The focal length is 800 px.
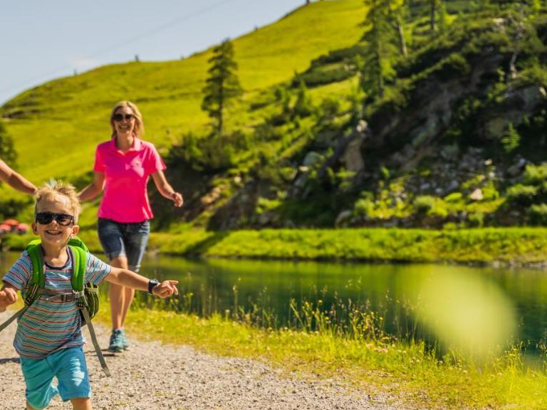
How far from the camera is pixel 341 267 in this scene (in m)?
39.1

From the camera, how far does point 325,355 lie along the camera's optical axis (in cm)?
1221

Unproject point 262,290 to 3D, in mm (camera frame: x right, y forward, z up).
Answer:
(-365, 26155, -2813)

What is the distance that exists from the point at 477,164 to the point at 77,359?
4889 cm

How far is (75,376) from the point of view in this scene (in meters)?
6.06

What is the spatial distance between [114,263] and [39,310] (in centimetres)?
539

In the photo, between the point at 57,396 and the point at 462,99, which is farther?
the point at 462,99

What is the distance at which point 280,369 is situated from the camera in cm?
1135

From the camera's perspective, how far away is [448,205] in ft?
161

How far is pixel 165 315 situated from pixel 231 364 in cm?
531

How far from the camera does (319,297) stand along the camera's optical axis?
2407cm

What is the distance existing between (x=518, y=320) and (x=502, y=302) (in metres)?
4.46

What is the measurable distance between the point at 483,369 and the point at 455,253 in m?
31.4

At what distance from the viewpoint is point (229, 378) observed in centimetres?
1056

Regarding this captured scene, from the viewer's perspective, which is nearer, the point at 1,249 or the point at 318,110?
the point at 1,249

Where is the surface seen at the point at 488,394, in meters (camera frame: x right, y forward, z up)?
(2.60, 9.74, -2.30)

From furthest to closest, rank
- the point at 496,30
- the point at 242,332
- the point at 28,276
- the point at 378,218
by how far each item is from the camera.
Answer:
the point at 496,30 > the point at 378,218 > the point at 242,332 > the point at 28,276

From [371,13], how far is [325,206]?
70.2 feet

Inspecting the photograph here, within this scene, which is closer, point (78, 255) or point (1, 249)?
point (78, 255)

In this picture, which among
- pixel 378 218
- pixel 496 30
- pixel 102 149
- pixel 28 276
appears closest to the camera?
pixel 28 276

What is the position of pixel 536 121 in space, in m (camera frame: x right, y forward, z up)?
(16.76, 52.27, 5.31)

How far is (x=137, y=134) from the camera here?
11.6m

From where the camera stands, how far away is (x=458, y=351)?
13.3m
